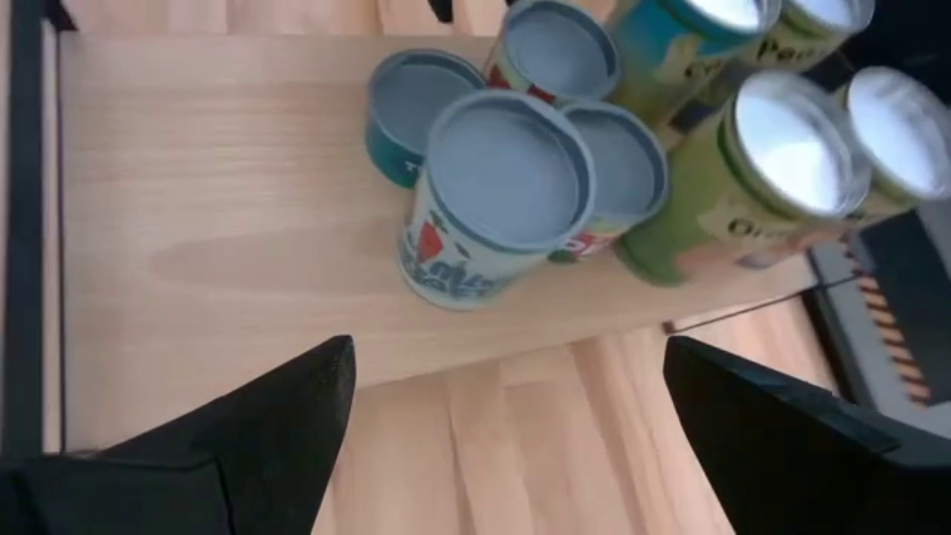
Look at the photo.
**Break down the path from the hand to the silvery-topped can at (x=678, y=36) into its three gripper-frame parts. Answer in a sentence.**
Go 84 mm to the right, 79 mm up and 150 mm forward.

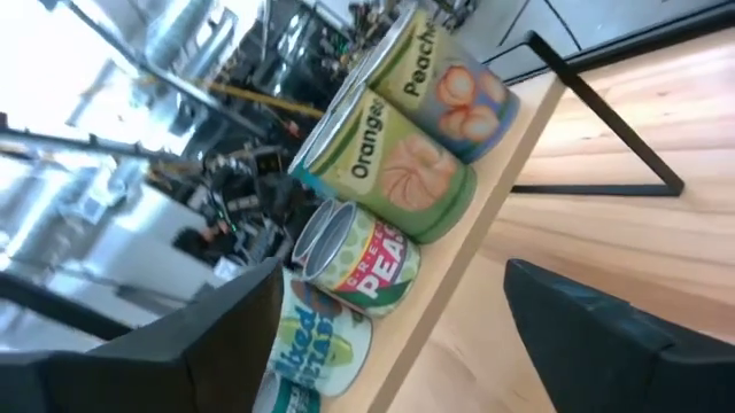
**Break down the path from the hand to the Peach can at (x=422, y=72) into its three gripper-frame parts. Answer in a sentence.**
Go 25 mm to the right, 54 mm up and 159 mm forward.

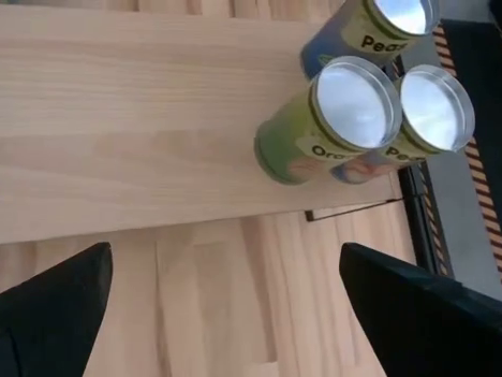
**Break down the path from the hand to the silvery-topped can at (x=439, y=124) into its three gripper-frame parts. Answer in a sentence.**
Go 162 mm to the right, 17 mm up and 156 mm forward.

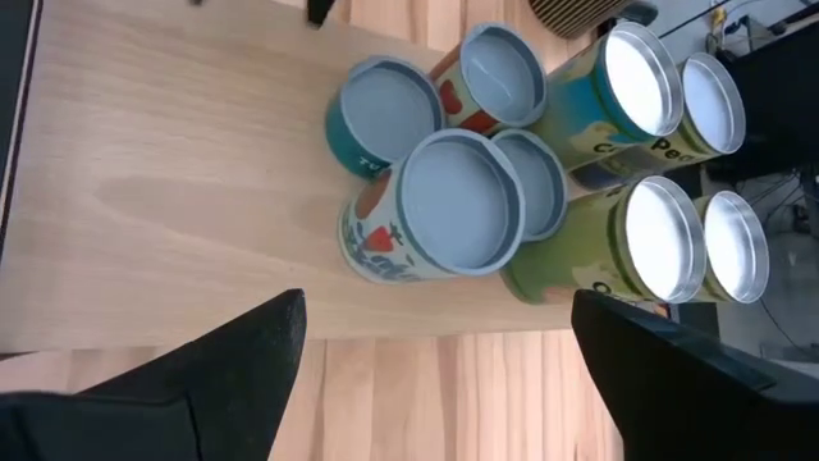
**Break down the path from the hand to the silvery-topped can at (x=488, y=76) into its three gripper-frame parts. Answer in a sentence.**
Go 35 mm to the right, 56 mm up and 159 mm forward.

